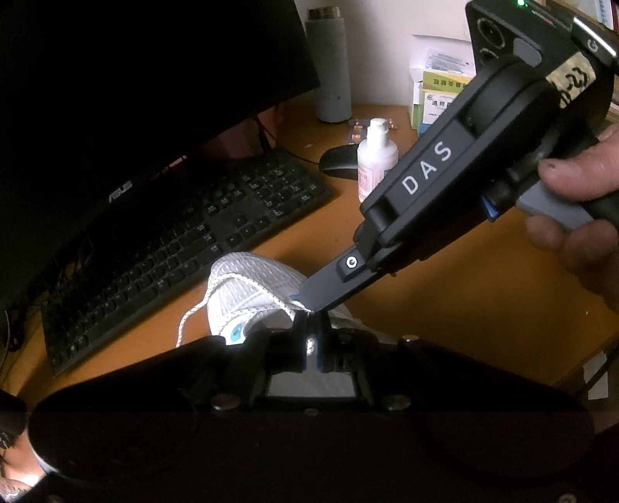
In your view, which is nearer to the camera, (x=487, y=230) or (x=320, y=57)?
(x=487, y=230)

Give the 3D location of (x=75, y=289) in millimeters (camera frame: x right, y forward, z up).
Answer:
(-307, 281, -50)

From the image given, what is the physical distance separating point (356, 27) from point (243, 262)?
468 mm

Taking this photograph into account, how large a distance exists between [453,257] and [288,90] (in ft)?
0.89

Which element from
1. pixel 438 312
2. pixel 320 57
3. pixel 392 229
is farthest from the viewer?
pixel 320 57

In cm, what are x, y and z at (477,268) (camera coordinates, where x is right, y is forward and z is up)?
(17.6, 26.7, -1.9)

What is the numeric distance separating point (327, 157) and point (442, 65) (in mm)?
283

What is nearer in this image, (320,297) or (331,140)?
(320,297)

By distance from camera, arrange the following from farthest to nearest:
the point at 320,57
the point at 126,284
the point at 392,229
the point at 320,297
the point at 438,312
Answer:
the point at 320,57
the point at 126,284
the point at 438,312
the point at 320,297
the point at 392,229

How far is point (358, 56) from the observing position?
449 millimetres

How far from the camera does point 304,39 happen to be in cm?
28.8

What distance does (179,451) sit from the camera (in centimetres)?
4.2

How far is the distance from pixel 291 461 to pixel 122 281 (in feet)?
1.07

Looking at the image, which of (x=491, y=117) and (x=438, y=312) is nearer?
(x=491, y=117)

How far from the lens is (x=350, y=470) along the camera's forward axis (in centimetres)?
4.1

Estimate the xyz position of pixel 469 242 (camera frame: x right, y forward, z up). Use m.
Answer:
(0.177, 0.289, 0.009)

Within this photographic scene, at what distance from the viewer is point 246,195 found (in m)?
0.34

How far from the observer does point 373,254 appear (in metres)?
0.12

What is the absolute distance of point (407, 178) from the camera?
0.09 meters

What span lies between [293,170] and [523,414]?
0.36m

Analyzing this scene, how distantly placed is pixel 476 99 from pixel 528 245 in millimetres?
298

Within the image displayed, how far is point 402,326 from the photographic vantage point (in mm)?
243

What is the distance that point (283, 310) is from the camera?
7.60 inches
